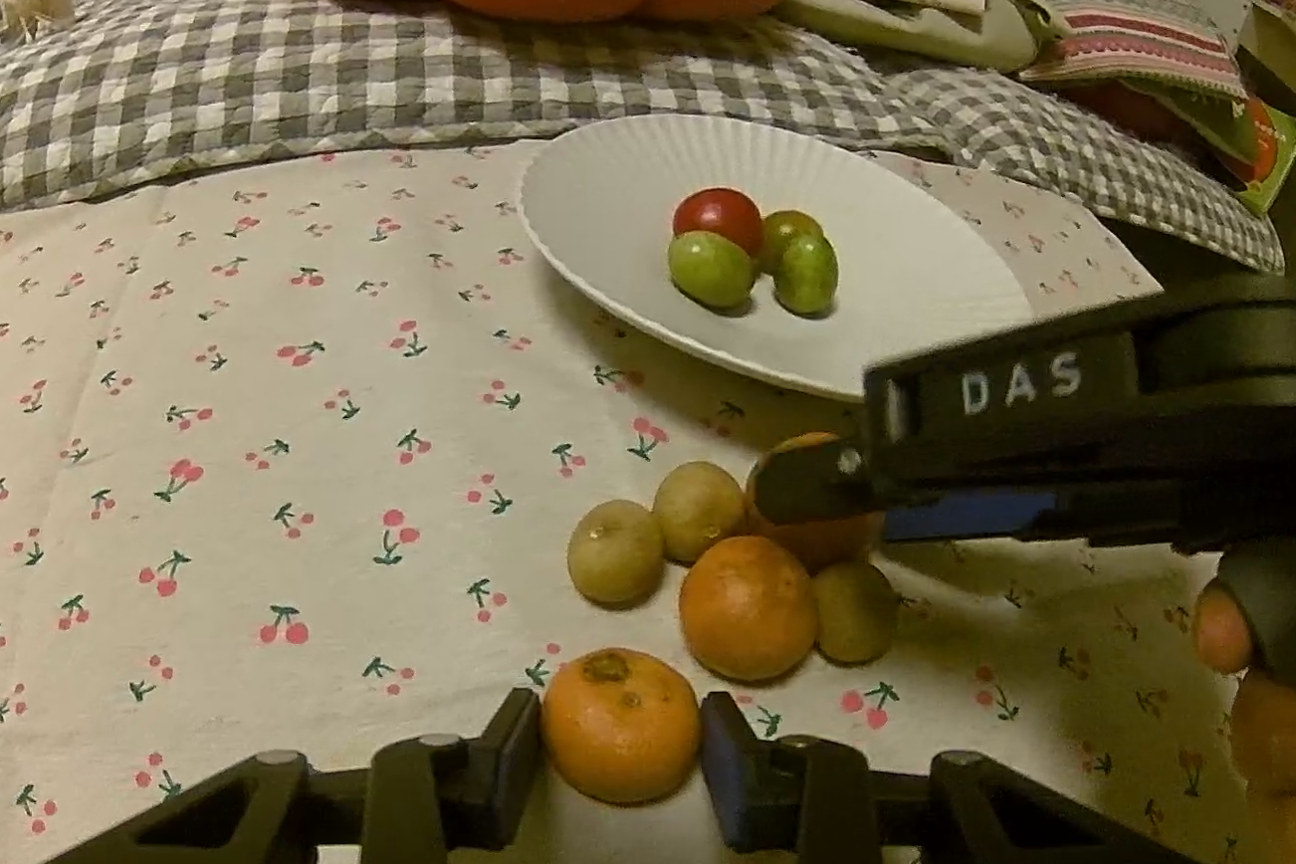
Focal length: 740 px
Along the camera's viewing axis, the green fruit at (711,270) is 26.4 cm out.
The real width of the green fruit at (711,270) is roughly 3.5 cm.
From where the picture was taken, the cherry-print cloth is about 20.7 cm away.
